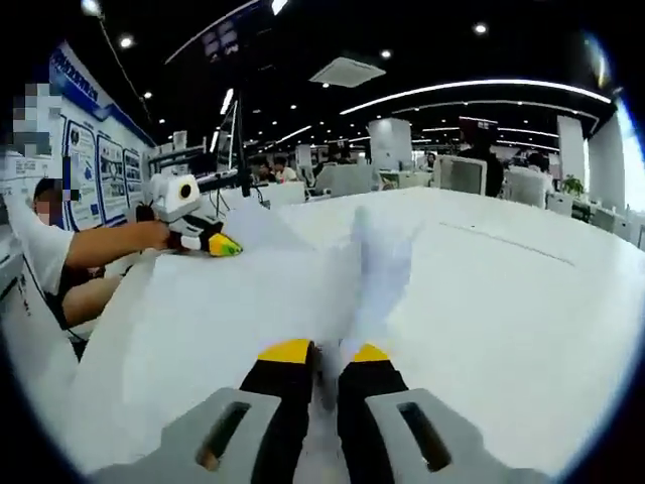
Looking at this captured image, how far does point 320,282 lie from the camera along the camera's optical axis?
0.207 m

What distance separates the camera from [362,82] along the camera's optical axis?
2.843 m

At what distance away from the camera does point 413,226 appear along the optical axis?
1.176 feet

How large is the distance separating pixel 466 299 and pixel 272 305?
0.557 feet

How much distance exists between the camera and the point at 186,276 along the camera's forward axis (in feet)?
0.788

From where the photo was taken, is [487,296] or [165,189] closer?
[487,296]

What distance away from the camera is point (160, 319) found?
0.153 m

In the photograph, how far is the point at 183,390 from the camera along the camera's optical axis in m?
0.086

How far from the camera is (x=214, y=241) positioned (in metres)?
0.280

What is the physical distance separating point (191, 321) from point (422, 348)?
0.606 feet

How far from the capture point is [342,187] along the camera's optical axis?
85.84 inches

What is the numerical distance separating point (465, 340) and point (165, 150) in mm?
5188

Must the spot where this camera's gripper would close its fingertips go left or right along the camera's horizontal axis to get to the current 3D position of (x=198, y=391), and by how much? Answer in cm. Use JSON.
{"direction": "left", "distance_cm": 8.7}

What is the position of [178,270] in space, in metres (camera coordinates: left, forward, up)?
(0.212, 0.260, -0.038)

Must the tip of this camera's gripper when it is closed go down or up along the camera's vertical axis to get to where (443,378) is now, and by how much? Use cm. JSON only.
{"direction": "down", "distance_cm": 2.0}

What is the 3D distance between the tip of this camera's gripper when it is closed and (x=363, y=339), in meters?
0.018

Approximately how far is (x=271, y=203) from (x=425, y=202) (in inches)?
65.92

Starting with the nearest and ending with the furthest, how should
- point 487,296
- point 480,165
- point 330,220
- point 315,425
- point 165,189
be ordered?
point 315,425 → point 487,296 → point 165,189 → point 330,220 → point 480,165

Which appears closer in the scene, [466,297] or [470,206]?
[466,297]

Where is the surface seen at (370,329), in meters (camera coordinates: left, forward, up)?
(-0.034, 0.139, -0.059)

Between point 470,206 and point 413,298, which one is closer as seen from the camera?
point 413,298

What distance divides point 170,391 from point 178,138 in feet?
16.792

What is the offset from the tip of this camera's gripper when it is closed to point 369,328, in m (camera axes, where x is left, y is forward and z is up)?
(-0.022, 0.012, -0.004)

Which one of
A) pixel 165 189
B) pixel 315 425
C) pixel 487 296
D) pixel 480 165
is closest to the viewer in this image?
pixel 315 425

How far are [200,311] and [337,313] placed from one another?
0.418ft

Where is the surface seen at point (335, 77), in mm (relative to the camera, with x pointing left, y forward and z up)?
(-201, 2659, 2730)

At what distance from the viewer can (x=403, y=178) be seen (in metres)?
3.326
